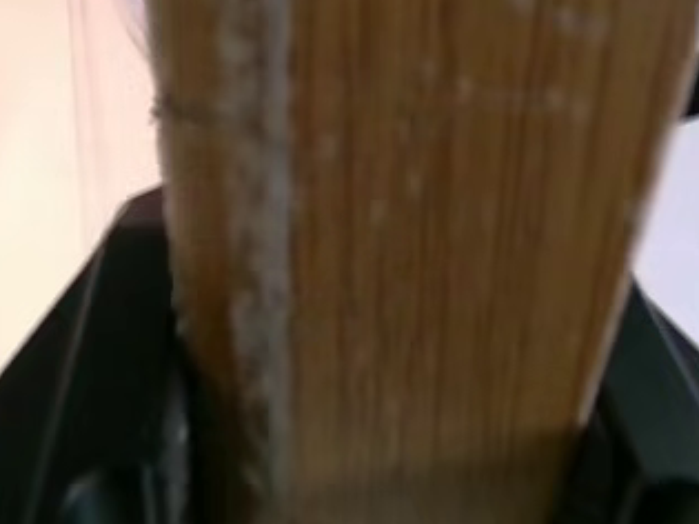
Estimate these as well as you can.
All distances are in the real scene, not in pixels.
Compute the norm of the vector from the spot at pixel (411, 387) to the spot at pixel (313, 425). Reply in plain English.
About 0.7 cm.
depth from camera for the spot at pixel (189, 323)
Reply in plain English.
6.0 cm, roughly.
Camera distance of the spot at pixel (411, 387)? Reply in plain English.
I'd estimate 6.0 cm.
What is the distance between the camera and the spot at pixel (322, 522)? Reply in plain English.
The spot at pixel (322, 522) sits about 6.8 cm away.
